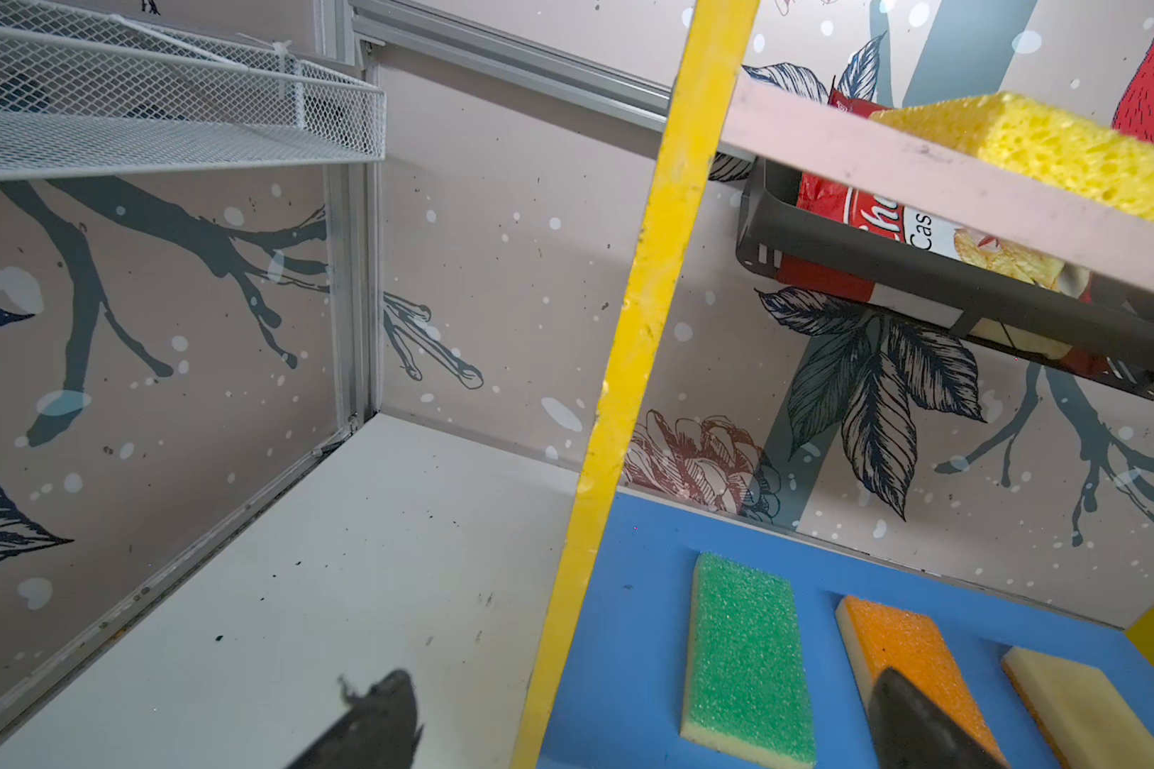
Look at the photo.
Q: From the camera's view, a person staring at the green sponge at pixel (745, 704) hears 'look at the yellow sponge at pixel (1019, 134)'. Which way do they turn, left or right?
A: right
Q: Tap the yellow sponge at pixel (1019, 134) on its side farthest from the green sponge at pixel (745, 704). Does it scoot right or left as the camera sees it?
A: left
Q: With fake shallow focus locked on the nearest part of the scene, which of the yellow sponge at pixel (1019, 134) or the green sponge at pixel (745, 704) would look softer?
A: the green sponge
